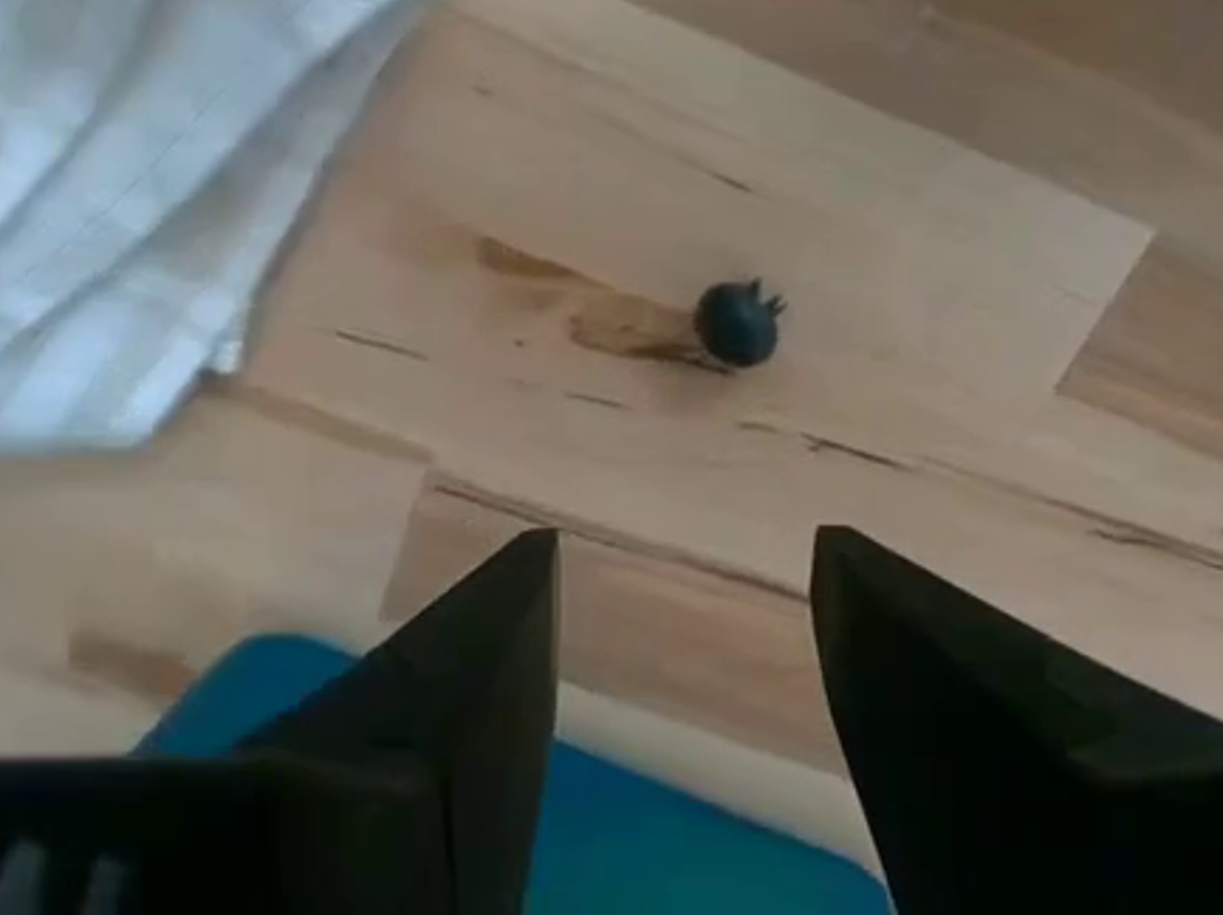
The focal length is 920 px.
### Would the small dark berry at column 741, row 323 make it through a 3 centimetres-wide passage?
Yep

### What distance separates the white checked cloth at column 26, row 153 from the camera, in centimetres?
The depth is 13.9 centimetres.

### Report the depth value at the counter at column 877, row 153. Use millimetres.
Approximately 151 millimetres.

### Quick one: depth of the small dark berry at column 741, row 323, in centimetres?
About 15.3 centimetres.

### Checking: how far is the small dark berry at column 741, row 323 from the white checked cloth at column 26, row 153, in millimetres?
Roughly 115 millimetres.

